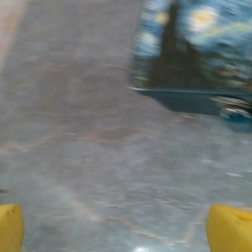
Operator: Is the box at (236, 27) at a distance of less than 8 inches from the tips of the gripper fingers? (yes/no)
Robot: yes
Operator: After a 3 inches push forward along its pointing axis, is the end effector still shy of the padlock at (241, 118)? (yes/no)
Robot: yes
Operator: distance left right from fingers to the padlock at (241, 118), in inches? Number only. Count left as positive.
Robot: -4.1
